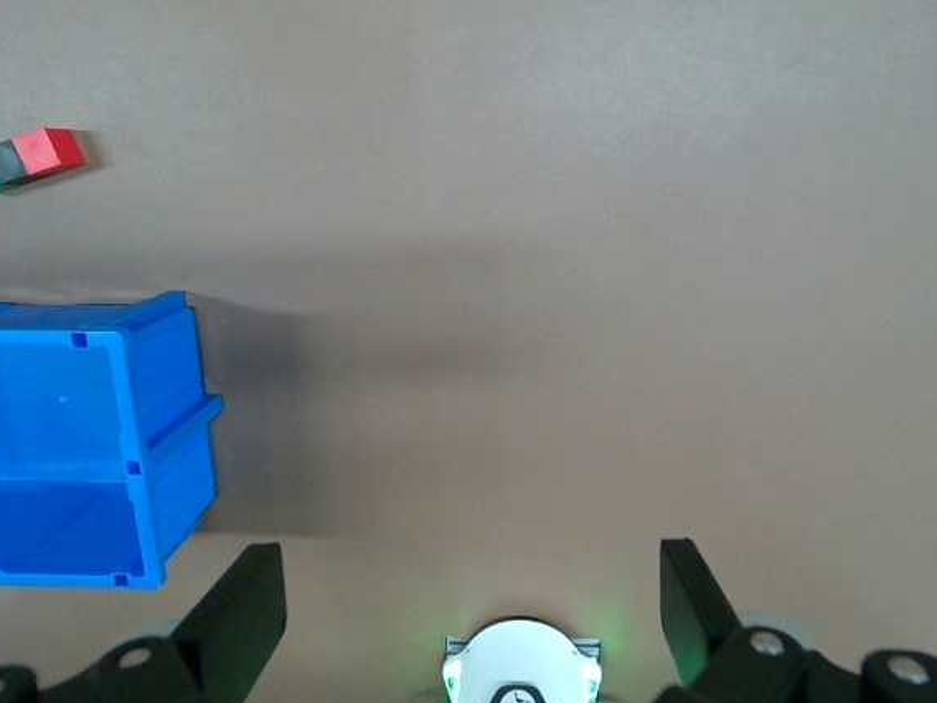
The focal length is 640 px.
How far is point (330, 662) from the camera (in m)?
0.78
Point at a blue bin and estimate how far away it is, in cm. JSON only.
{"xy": [99, 410], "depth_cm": 69.6}
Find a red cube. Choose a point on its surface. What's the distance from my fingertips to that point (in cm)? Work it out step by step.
Where the fingertips would meet: at (473, 550), depth ≈ 16.4 cm
Red cube: at (47, 150), depth ≈ 59.5 cm
Ahead = object depth − fingertip depth = 59.5 − 16.4 = 43.1 cm
Right of the fingertips ≈ -43.1 cm
Down from the fingertips ≈ -21.7 cm
Total distance = √(ahead² + right² + down²) = √(43.1² + (-43.1)² + (-21.7)²) = 64.7 cm
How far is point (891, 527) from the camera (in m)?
0.69
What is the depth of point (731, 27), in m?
0.57
